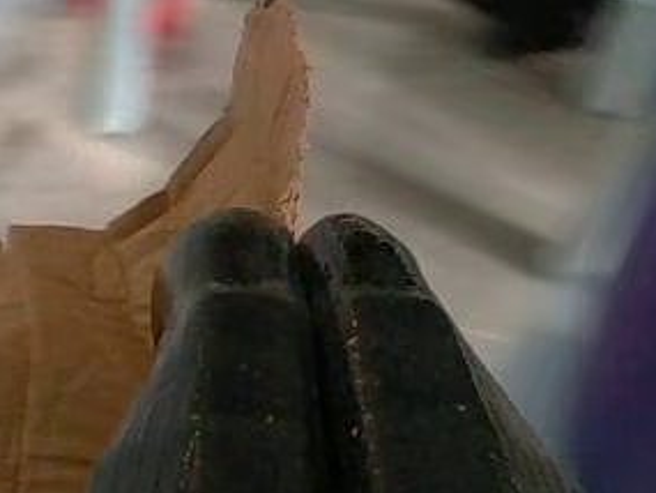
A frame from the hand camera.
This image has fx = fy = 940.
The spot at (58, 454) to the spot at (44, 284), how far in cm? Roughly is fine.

4

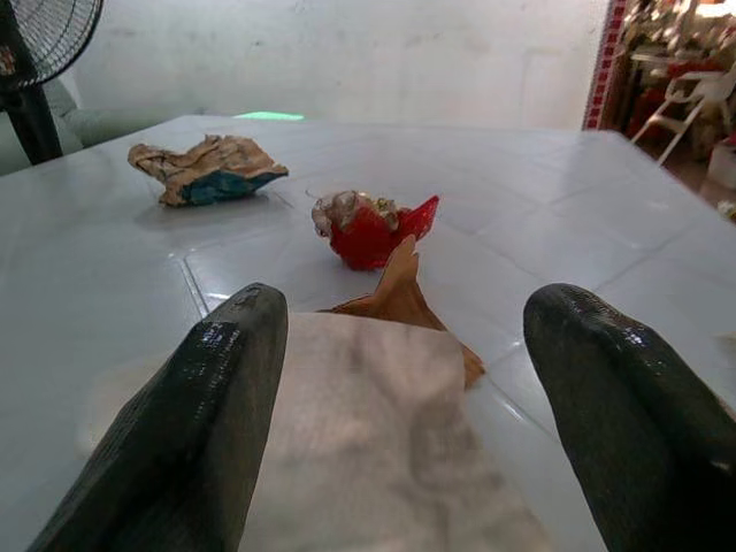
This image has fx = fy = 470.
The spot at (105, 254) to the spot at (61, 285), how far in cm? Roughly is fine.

5

